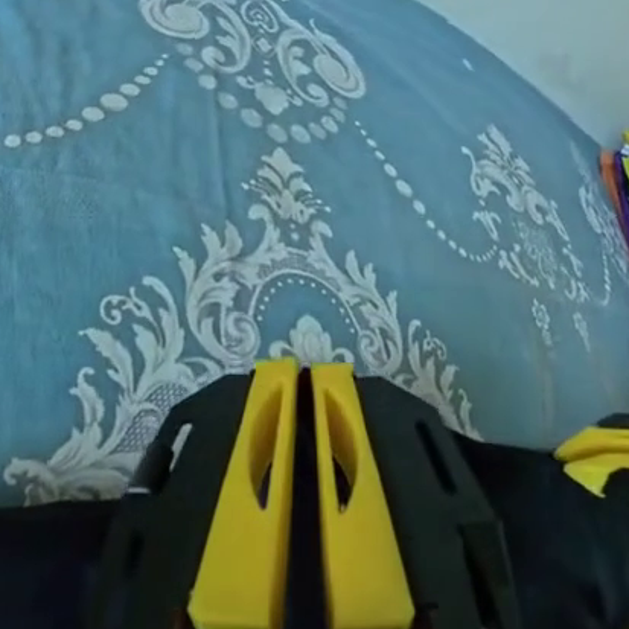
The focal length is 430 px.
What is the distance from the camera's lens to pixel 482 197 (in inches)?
26.09

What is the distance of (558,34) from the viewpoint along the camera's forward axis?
3.109 feet

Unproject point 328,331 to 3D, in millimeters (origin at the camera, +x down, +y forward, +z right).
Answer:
(16, 406, 13)

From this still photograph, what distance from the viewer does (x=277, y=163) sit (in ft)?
1.49

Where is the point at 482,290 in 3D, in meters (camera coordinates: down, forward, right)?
(-0.038, 0.569, 0.231)

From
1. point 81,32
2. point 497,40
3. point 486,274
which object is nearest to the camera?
point 81,32

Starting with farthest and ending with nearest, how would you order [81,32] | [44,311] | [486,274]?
1. [486,274]
2. [81,32]
3. [44,311]

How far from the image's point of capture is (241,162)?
430 mm

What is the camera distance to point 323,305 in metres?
0.42

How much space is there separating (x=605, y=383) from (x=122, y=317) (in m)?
0.82

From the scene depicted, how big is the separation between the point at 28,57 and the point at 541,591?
32.41 inches

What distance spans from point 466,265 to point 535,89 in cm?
96.4

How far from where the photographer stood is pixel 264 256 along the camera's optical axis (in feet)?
1.32

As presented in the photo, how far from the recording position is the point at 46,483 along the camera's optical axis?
241 mm

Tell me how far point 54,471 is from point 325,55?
0.63 m

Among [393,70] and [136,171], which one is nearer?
[136,171]

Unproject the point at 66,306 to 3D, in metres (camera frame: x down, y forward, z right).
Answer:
(-0.010, 0.291, -0.186)

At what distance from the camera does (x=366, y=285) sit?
45.4cm

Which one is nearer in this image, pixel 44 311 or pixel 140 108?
pixel 44 311

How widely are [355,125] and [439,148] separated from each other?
0.17 m

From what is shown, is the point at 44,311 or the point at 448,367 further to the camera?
the point at 448,367

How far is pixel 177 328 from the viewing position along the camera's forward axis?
1.090 ft

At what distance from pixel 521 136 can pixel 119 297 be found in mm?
935
